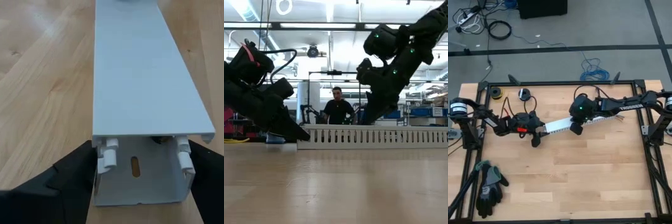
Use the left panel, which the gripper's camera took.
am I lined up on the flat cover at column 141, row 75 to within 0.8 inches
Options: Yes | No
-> No
